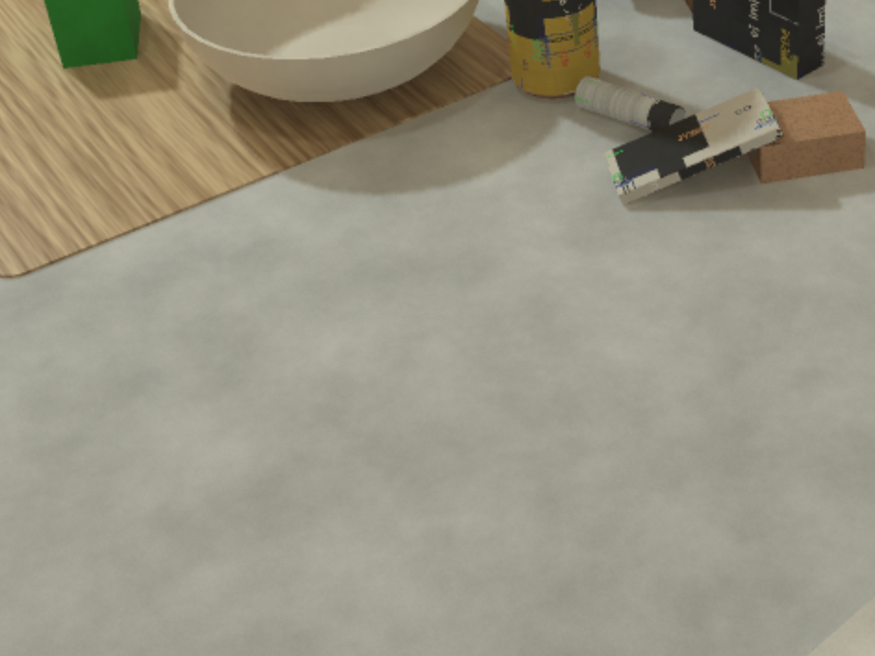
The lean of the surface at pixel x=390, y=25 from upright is 81 degrees.
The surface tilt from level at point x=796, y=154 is 90 degrees.
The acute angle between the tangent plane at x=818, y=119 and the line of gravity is 90 degrees.
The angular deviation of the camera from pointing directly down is 51 degrees.
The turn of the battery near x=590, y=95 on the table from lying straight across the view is 39 degrees.
